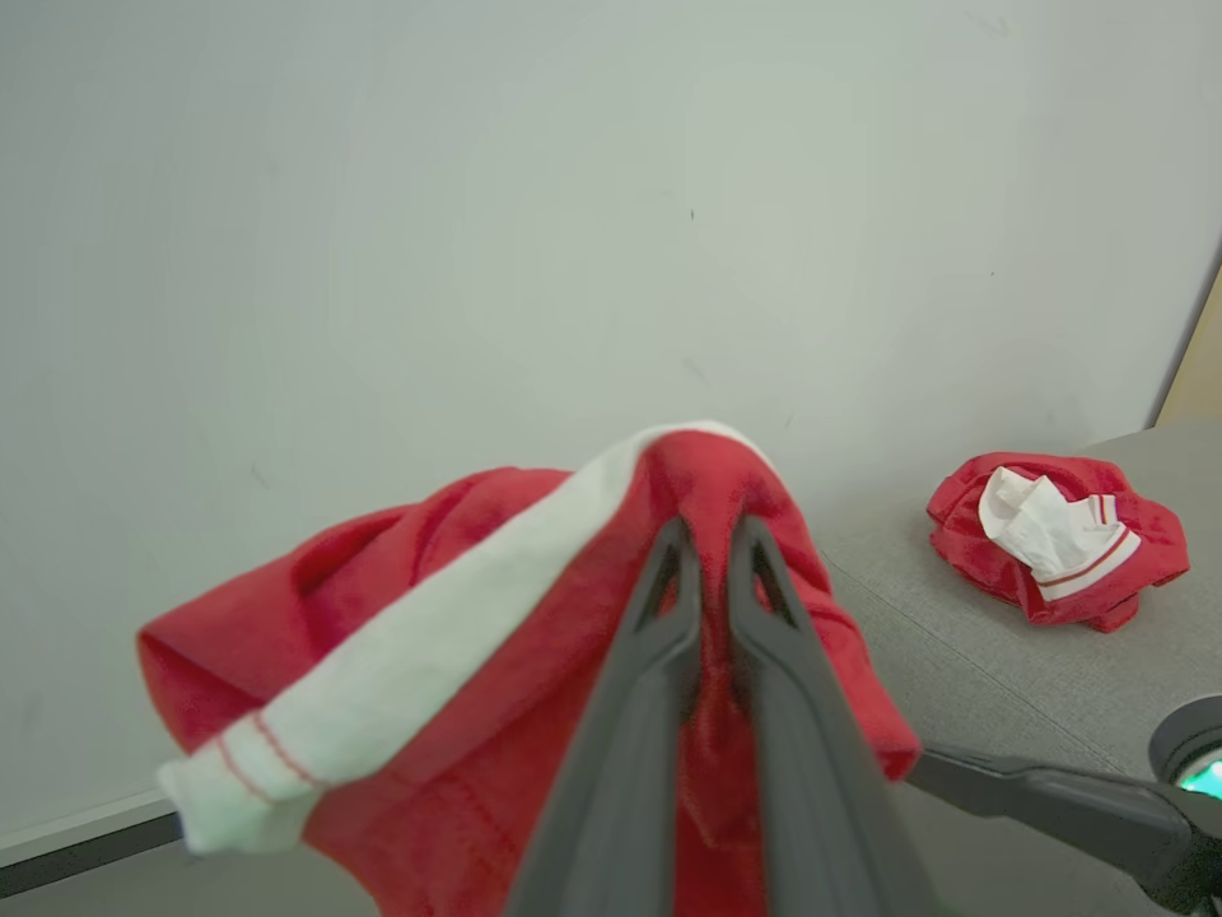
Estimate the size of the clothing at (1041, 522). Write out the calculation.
Actual size: about 18.2 cm
Edge pixels: (968, 462), (1138, 601)
Apparent size = sqrt((1138 - 968)^2 + (601 - 462)^2) = 220 px
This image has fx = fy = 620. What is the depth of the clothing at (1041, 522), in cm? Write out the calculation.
Depth = focal length * actual size / apparent size = 620 * 18.2 / 220 = 51.3 cm
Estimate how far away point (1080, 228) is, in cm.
103.7
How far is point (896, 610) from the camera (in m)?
0.532
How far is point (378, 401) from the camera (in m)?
0.552
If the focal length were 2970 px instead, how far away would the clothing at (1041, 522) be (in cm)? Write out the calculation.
Depth = focal length * actual size / apparent size = 2970 * 18.2 / 220 = 245.7 cm
